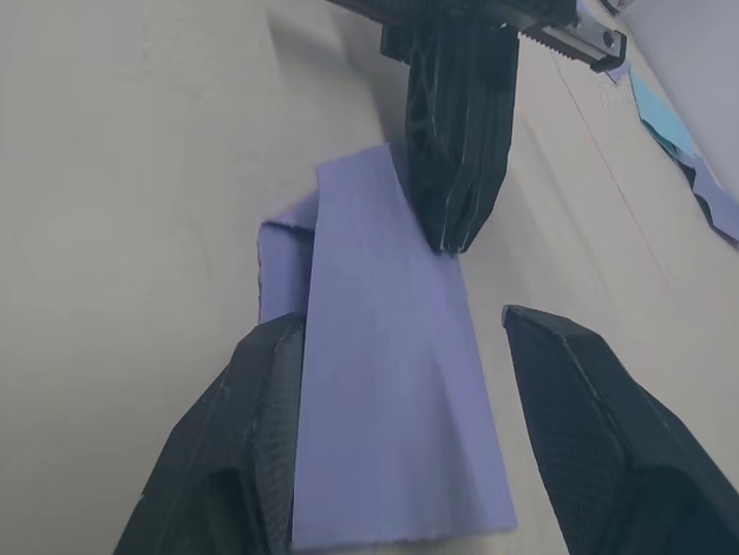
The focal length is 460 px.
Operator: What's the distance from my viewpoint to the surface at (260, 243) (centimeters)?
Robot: 12.1
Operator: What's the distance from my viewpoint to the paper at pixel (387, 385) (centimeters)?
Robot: 11.3
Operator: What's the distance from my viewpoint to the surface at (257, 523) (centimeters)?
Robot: 6.2
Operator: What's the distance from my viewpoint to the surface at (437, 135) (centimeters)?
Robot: 13.7
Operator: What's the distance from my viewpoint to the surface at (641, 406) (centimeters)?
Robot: 6.4
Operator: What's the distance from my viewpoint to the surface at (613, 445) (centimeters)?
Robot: 6.1
